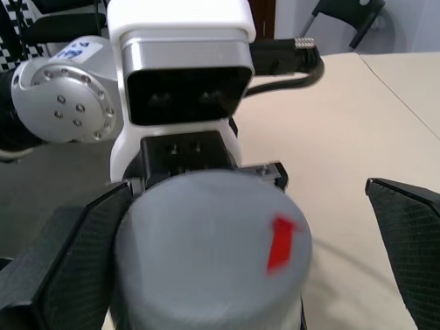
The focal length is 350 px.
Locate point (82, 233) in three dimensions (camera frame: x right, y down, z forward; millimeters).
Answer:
(-27, 13, 68)

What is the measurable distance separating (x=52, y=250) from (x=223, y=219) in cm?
3.7

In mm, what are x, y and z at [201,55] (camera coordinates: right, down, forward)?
(-6, -34, 107)

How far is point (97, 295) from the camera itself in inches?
2.85

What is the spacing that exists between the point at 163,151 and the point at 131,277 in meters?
0.07

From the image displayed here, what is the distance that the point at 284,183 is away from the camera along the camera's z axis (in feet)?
0.49

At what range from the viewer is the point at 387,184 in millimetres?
92

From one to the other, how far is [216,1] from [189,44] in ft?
0.06

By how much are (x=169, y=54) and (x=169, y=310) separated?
0.238 ft

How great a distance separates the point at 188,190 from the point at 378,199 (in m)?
0.05

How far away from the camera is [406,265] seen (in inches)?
3.20

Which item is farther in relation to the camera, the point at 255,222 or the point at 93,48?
the point at 93,48

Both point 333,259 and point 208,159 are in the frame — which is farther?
point 333,259

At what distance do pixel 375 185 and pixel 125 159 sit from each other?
0.11 meters

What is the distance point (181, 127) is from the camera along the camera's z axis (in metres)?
0.14

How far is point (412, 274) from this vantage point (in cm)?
7.9

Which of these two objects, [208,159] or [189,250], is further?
[208,159]

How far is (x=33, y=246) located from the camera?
0.06m

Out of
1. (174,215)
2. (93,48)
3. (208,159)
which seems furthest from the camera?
(93,48)

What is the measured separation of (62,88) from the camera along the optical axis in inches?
8.10

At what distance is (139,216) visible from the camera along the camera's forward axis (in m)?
0.09

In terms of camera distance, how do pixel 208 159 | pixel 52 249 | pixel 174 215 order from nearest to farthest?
pixel 52 249 < pixel 174 215 < pixel 208 159

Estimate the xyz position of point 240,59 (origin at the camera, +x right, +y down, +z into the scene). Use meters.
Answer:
(0.007, -0.034, 0.110)
